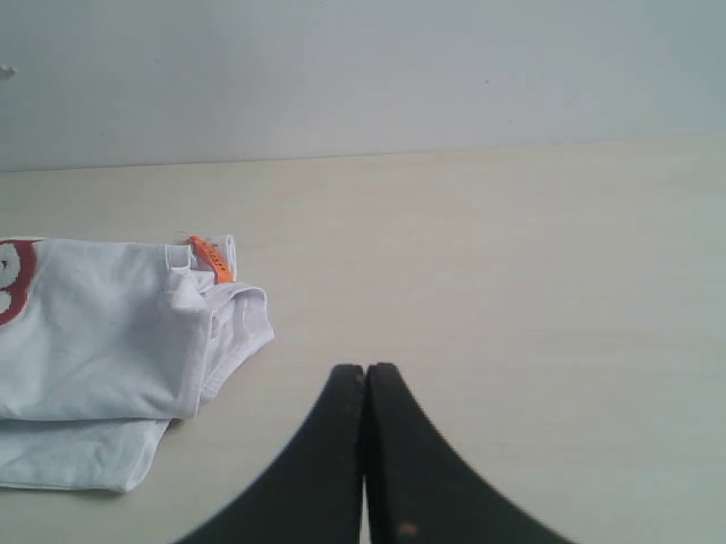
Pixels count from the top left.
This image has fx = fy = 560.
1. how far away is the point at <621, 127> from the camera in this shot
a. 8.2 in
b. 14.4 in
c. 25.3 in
c
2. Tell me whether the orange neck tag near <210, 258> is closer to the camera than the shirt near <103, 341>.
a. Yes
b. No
b
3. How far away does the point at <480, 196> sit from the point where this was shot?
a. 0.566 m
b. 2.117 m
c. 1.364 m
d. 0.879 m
a
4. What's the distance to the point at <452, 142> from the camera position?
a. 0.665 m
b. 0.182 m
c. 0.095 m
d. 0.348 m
a
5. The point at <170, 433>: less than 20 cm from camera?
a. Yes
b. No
b
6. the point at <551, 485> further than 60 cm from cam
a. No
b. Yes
a
